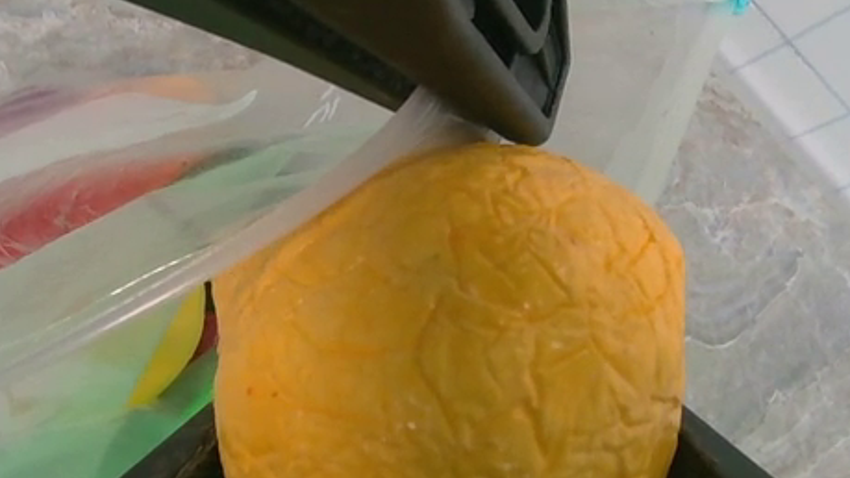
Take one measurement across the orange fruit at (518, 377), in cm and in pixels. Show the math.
True size ≈ 5.5 cm
Endpoints: (215, 377), (684, 377)
Size in pixels = 684 - 215 = 469 px
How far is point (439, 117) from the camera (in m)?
0.080
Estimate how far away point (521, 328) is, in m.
0.076
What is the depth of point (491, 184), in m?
0.084
